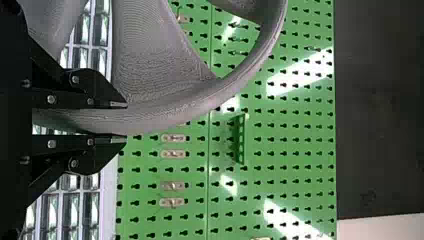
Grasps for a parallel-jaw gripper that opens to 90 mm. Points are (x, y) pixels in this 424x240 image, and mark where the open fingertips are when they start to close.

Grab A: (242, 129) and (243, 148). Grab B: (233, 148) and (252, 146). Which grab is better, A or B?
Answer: B

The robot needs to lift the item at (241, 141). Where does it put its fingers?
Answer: [[233, 139], [251, 138]]

